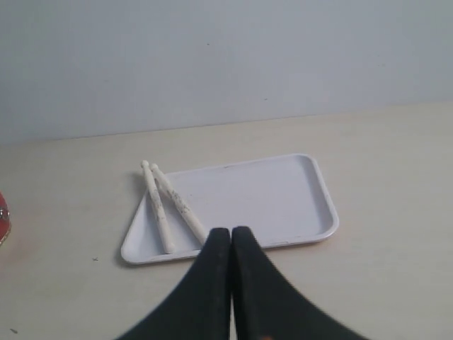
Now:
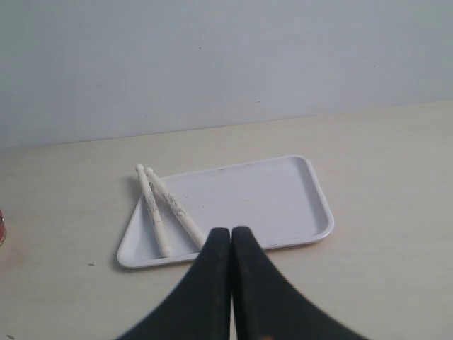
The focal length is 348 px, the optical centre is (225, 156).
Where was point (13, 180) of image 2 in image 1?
[19, 175]
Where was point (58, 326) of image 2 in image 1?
[61, 320]
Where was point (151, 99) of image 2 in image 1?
[157, 96]
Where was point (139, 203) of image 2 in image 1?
[143, 199]
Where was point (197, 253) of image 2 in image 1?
[199, 250]
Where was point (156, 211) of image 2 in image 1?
[160, 207]
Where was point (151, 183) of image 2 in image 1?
[156, 179]
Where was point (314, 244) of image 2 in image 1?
[318, 242]
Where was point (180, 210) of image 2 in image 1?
[184, 207]
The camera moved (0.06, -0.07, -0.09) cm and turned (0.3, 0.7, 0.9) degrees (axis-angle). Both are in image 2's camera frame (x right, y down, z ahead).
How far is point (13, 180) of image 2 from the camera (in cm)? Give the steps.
In image 1: (19, 175)
Lens distortion: small
Corrected for the turn = (19, 175) rotated by (-0.3, -0.7, -0.9) degrees = (13, 180)
Disparity in x = 13 - 13 = 0 px, too small to triangulate
Depth by eye ≈ 71.1 cm
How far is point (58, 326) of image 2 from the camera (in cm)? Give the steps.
In image 1: (61, 320)
Lens distortion: small
Corrected for the turn = (61, 320) rotated by (-0.3, -0.7, -0.9) degrees = (58, 326)
Disparity in x = 58 - 58 = 0 px, too small to triangulate
Depth by eye ≈ 36.6 cm
